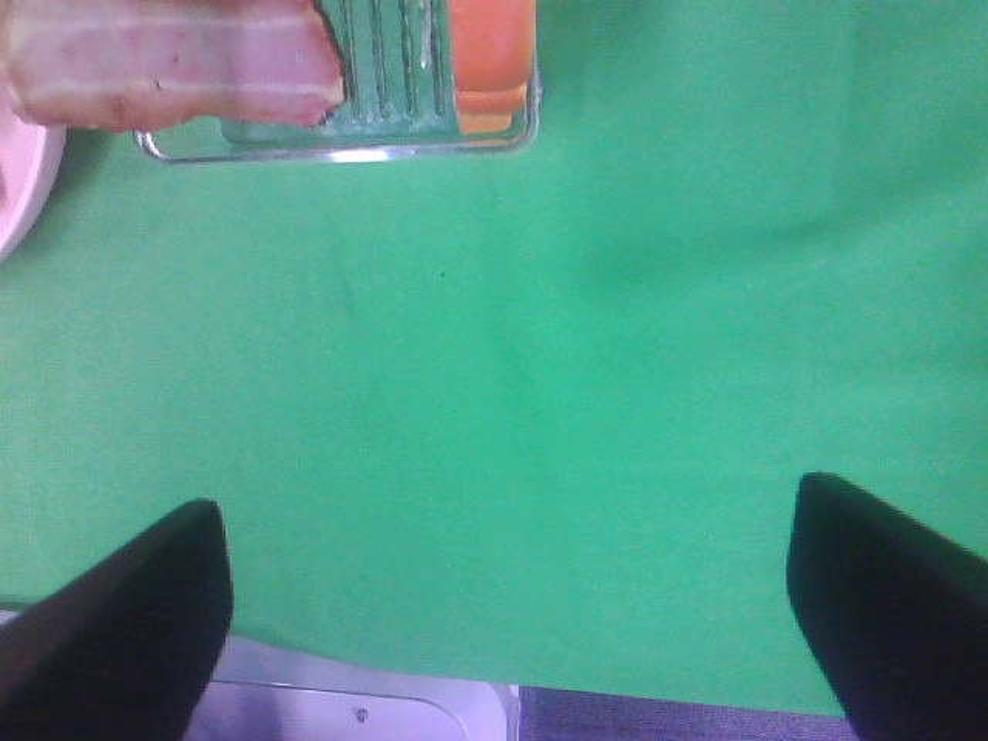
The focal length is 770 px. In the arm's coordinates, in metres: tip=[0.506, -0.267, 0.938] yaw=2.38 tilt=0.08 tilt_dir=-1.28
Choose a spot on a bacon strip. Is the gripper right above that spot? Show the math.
Bacon strip: at (118, 65)
Spot straight below the gripper: (518, 266)
Offset right in the image ≈ -0.123 m
Offset up in the image ≈ 0.071 m
Image right, in the arm's axes = (cos(yaw), sin(yaw)) = (cos(2.38), sin(2.38)) = (-0.724, 0.690)
Image up, in the arm's axes = (-sin(yaw), cos(yaw)) = (-0.690, -0.724)
Move = offset right · image right + offset up · image up = -0.123 · (-0.724, 0.690) + 0.071 · (-0.690, -0.724) = (0.040, -0.136) m
Goal = tip + move = (0.506, -0.267) + (0.040, -0.136) = (0.546, -0.403) m
Length of the move = √(0.040² + (-0.136)²) = 0.142 m
Lined up (within 0.02 m)? 0.142 ≥ 0.02, so no
